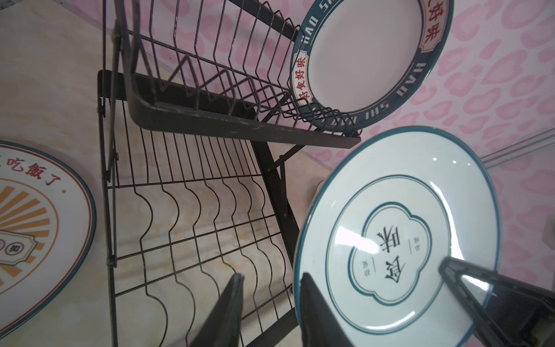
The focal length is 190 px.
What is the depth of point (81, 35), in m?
0.359
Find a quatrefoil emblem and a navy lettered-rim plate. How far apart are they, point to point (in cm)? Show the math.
Quatrefoil emblem: at (396, 240), depth: about 16.4 cm
Navy lettered-rim plate: at (369, 60), depth: about 24.0 cm
Offset across the image: about 18.5 cm
Depth offset = 24.0 - 16.4 = 7.6 cm
Total distance = sqrt(offset across the image^2 + depth offset^2) = sqrt(18.5^2 + 7.6^2) = 20.0 cm
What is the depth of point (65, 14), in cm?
35.8
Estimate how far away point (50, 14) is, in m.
0.342
